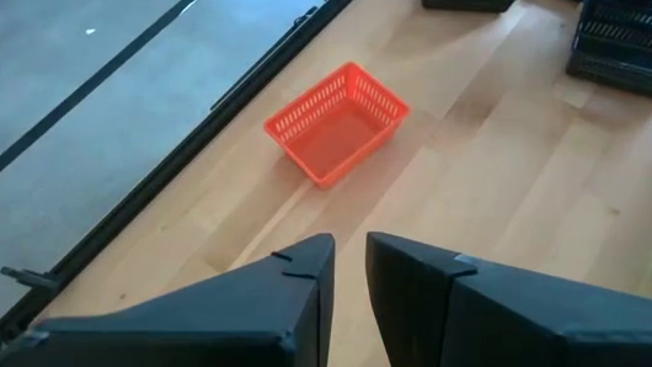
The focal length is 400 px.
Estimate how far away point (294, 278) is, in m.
0.073
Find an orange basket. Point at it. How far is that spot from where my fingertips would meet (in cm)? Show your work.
Where the fingertips would meet: at (345, 255), depth ≈ 11.0 cm
Orange basket: at (335, 121), depth ≈ 56.6 cm
Forward = object depth - fingertip depth = 56.6 - 11.0 = 45.6 cm
Right of the fingertips ≈ 2.8 cm
Down from the fingertips ≈ -11.0 cm
Straight-line distance = √(forward² + right² + down²) = √(45.6² + 2.8² + (-11.0)²) = 47.0 cm
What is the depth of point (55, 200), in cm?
154.7
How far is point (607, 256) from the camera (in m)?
0.455
